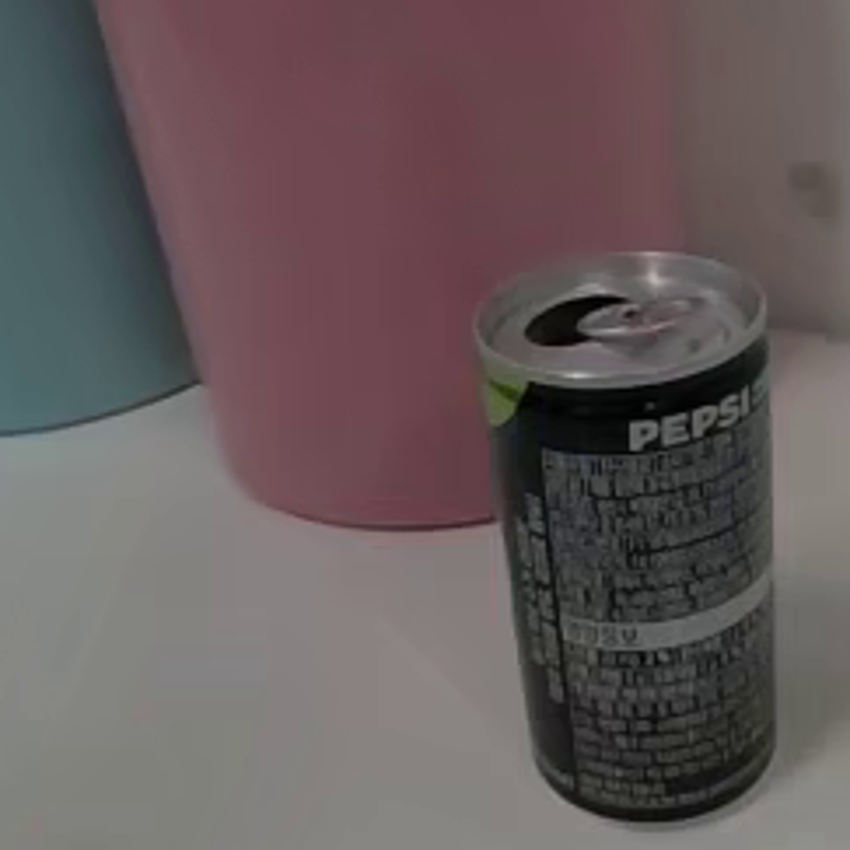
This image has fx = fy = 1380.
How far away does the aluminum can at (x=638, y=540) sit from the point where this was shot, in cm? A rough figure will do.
24cm

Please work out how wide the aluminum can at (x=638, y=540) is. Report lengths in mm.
50mm

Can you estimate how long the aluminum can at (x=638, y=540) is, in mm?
113mm

